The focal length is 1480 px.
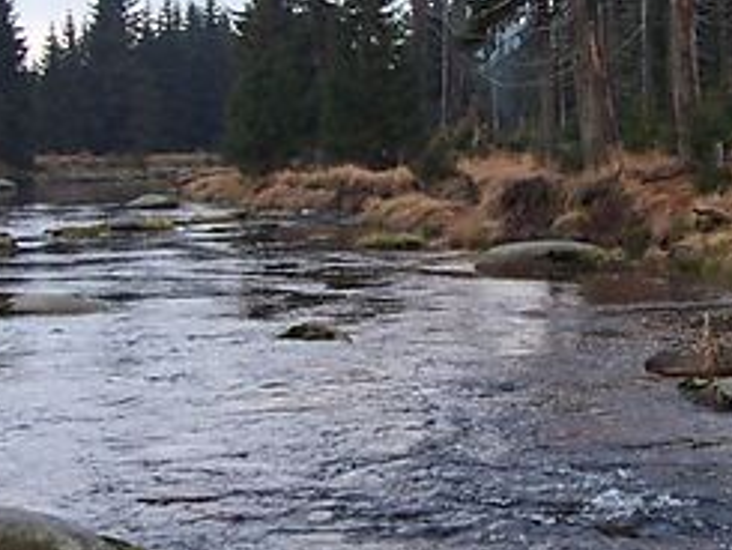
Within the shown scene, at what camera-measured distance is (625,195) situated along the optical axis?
1091 inches

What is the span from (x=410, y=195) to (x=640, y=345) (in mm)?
23802

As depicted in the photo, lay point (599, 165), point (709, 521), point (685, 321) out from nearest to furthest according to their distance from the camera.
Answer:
point (709, 521) → point (685, 321) → point (599, 165)

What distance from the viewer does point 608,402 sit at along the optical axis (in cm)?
1266

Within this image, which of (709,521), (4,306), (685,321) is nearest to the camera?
(709,521)

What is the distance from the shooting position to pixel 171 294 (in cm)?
2224

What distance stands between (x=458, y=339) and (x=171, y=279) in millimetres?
9026

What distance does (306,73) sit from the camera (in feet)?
195

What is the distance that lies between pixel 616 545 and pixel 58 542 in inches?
120

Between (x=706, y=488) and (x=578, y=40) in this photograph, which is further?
(x=578, y=40)

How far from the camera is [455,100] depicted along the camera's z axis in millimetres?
69349

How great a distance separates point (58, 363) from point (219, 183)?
44.8 m

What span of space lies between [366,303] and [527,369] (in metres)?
6.23

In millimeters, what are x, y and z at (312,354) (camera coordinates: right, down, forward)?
(-554, 824, 15758)

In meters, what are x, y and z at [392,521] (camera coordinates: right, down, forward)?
(0.17, 1.49, 9.15)

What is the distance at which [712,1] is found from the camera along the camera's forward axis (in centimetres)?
6272

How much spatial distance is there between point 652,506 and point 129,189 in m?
60.3

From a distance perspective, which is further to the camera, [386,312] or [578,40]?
[578,40]

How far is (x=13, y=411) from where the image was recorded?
13.2 metres

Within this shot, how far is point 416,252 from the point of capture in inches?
1140

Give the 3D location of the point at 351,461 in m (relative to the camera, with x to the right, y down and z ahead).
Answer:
(-0.10, 1.33, 10.79)

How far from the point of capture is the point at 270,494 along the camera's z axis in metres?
9.93

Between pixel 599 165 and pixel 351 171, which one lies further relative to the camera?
pixel 351 171
